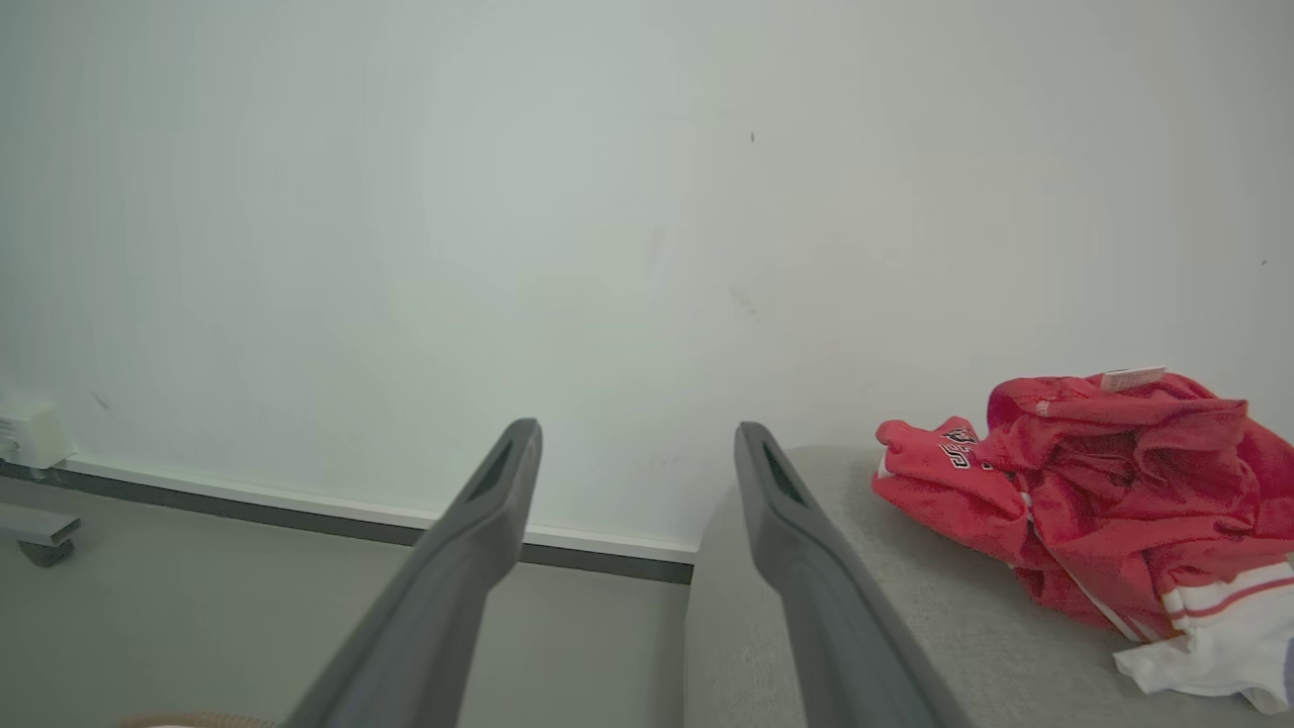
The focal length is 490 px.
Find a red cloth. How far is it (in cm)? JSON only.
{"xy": [1152, 473], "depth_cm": 23.3}
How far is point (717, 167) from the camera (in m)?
0.482
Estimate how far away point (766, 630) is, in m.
0.312
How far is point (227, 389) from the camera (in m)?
0.658
